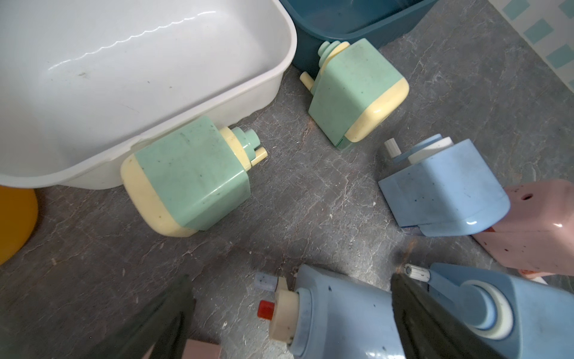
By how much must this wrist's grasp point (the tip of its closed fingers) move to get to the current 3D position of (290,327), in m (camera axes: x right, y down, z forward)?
(0.000, 0.032, 0.021)

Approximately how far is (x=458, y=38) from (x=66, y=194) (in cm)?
54.0

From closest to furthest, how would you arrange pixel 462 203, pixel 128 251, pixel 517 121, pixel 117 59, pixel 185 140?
pixel 185 140 → pixel 462 203 → pixel 128 251 → pixel 117 59 → pixel 517 121

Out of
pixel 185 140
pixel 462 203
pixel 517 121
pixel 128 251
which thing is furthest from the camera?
pixel 517 121

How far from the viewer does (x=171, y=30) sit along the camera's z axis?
0.761 ft

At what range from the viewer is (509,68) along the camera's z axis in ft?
1.060

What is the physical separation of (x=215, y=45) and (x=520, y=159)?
42.6 centimetres

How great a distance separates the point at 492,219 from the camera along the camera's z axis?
14.9 centimetres

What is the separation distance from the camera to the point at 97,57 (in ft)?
0.690

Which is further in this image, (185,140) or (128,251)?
(128,251)

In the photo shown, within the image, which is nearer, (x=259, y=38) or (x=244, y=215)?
(x=244, y=215)

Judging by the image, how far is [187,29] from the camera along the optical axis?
0.779 feet

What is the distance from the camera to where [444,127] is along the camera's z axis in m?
0.268

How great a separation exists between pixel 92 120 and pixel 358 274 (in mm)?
298

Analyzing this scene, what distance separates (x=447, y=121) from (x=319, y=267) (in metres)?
0.253

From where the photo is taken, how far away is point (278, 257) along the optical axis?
19.2cm

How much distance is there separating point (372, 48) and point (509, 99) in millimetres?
291

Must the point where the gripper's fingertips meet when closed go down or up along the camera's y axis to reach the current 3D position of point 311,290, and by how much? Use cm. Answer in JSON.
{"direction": "down", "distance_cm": 1.8}

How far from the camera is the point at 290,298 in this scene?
0.124 meters

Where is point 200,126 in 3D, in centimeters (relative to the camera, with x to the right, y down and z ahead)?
(-5.9, -3.0, 13.3)

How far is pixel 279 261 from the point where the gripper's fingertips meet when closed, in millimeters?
100

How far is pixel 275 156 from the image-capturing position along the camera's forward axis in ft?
0.715

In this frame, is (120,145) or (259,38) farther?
(259,38)

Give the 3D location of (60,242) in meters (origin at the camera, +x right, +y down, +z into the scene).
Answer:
(-0.192, 0.054, 0.168)

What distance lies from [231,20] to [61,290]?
0.299 metres

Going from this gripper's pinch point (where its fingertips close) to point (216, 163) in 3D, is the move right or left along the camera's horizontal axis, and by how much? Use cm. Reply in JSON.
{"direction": "left", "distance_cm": 4.6}

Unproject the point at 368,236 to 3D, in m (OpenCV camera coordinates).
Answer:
(0.083, 0.062, 0.212)
